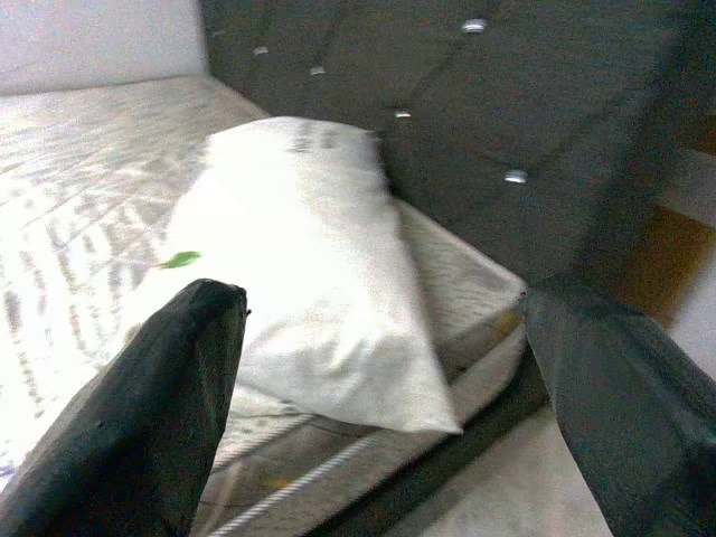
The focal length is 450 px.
What's the range from the camera to the spot at <199, 323> in centimeters? Just the number.
7.7
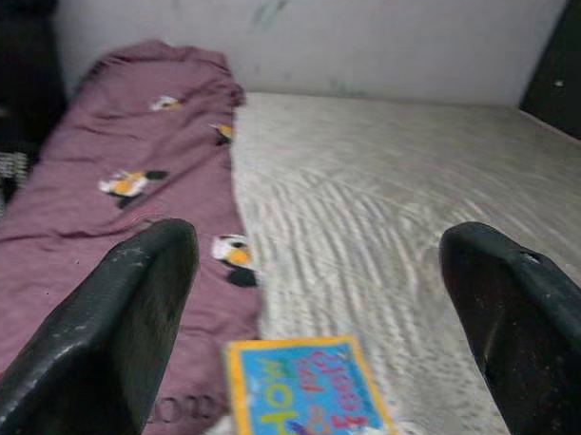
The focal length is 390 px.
What's the range from the camera to the spot at <313, 300> in centimeters? Just the number.
60.2
